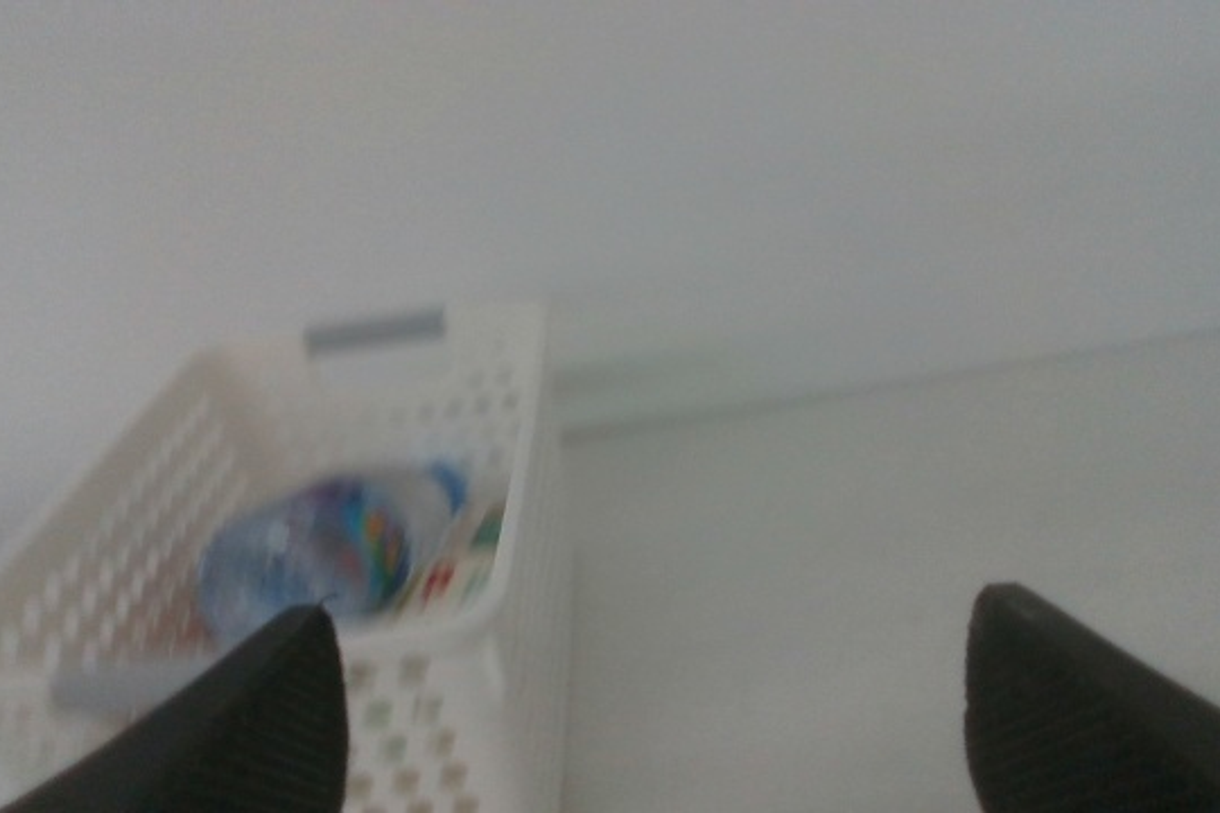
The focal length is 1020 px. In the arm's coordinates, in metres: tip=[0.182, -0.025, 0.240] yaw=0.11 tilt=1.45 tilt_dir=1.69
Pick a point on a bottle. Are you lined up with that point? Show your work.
Bottle: pixel (330, 549)
Going straight down, the gripper lands: below the picture
Gap right in the picture: about -0.146 m
Gap up in the picture: about 0.265 m
Picture right, in the arm's axes = (cos(yaw), sin(yaw)) = (cos(0.11), sin(0.11)) = (0.994, 0.110)
Picture up, in the arm's axes = (-sin(yaw), cos(yaw)) = (-0.110, 0.994)
Move = gap right * picture right + gap up * picture up = -0.146 * (0.994, 0.110) + 0.265 * (-0.110, 0.994) = (-0.174, 0.247) m
Target = tip + move = (0.182, -0.025) + (-0.174, 0.247) = (0.008, 0.222) m
Distance to move = sqrt((-0.174)^2 + 0.247^2) = 0.302 m
Lined up (within 0.02 m)? 0.302 >= 0.02, so no
